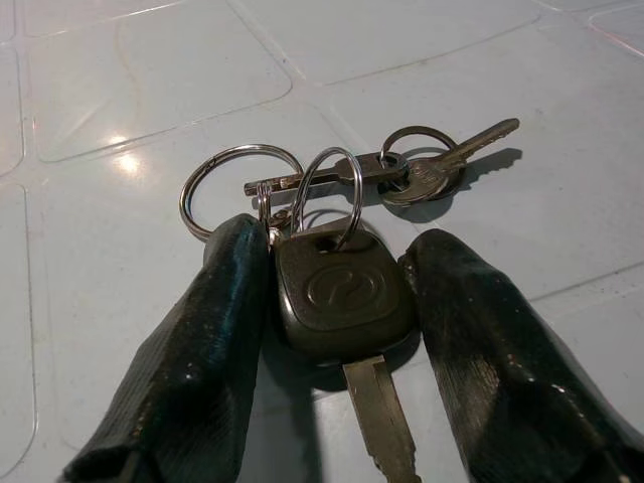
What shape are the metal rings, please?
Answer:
The metal rings are circular.
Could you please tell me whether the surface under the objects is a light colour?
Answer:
Yes, the surface is a light whitish-grey colour.
How much distance separates the camera from the black-headed key located at (339, 293)?
Answer:
3.7 inches
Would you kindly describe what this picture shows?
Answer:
Two dark gripper fingers are positioned on either side of a black-headed key, which is joined by metal rings to other keys on a pale, tile-patterned surface.
In this picture, how far from the camera is point (556, 143)?
Answer:
5.2 inches
I want the one farther from the camera, point (247, 236) or point (200, 136).
Answer:
point (200, 136)
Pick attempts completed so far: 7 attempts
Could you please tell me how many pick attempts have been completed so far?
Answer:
So far, 7 attempts have been completed.
